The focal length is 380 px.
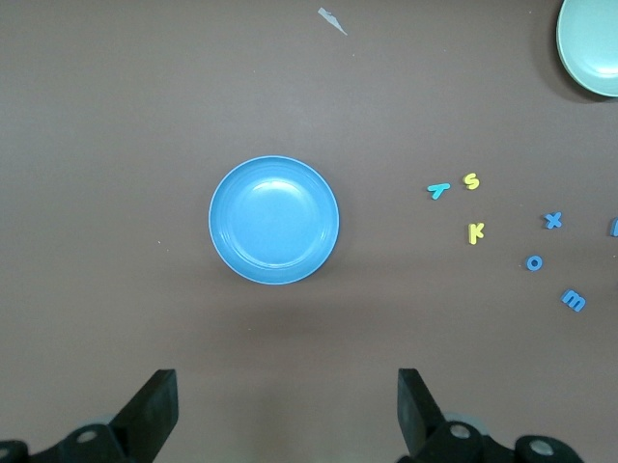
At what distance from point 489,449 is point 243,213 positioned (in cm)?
51.3

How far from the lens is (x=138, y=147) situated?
57.1 centimetres

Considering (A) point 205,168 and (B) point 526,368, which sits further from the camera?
(B) point 526,368

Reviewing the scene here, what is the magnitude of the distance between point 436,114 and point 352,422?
0.530m

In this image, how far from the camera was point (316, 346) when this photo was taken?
24.53 inches

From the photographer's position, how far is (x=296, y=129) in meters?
0.572

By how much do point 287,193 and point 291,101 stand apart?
0.454 ft

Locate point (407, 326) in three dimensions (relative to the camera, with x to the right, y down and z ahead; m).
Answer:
(0.158, 0.151, 0.621)

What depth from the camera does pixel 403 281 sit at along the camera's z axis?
610 mm

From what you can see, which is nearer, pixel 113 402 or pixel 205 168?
pixel 205 168

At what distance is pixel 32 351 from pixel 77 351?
74 millimetres

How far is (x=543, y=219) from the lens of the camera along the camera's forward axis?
599 millimetres

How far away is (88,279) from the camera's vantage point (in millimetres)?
600

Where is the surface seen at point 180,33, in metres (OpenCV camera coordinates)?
(-0.195, -0.299, 0.548)

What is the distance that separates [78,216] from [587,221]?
81.4 cm

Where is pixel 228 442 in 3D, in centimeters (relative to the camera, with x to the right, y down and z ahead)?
(-14.5, 35.9, 64.6)

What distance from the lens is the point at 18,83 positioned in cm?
55.5

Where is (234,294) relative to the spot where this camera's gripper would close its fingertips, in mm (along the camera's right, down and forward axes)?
(-116, 33, 443)

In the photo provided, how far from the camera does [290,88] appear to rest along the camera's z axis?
22.15 inches

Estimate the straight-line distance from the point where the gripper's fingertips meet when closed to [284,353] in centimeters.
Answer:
48.0

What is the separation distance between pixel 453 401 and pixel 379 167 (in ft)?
1.385

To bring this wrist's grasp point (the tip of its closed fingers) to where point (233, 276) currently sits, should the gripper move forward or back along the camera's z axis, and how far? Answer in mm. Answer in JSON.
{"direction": "forward", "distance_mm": 439}

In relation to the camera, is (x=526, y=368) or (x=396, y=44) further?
(x=526, y=368)

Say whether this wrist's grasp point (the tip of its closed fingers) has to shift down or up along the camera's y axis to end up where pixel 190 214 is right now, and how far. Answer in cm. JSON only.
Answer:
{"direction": "up", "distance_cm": 9.6}

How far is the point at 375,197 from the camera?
589 mm
